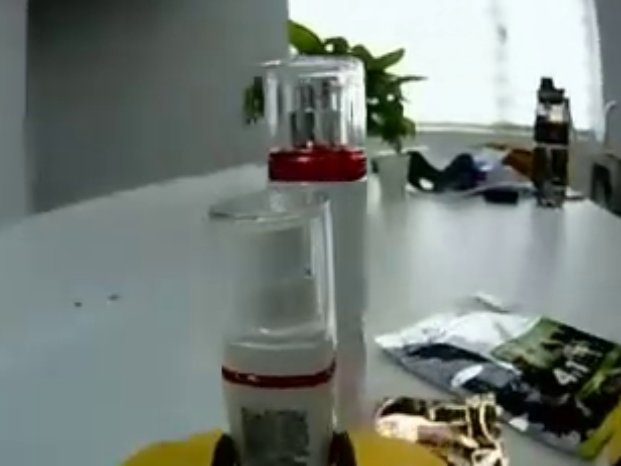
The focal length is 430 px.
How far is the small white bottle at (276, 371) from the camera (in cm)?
10.1
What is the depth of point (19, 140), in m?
2.411
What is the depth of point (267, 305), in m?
0.092
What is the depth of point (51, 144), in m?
3.122
